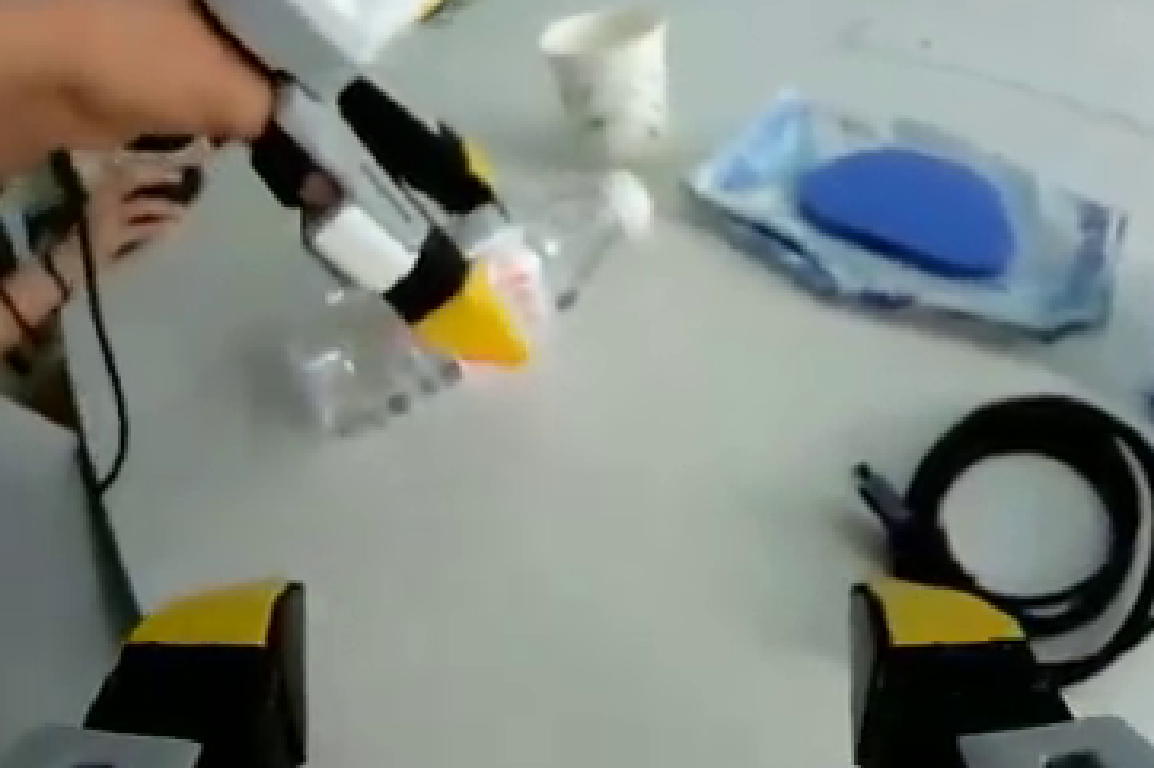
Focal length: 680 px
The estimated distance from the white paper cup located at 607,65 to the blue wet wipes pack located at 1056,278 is 9.5 in.
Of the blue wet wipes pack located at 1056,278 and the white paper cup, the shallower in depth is the blue wet wipes pack.
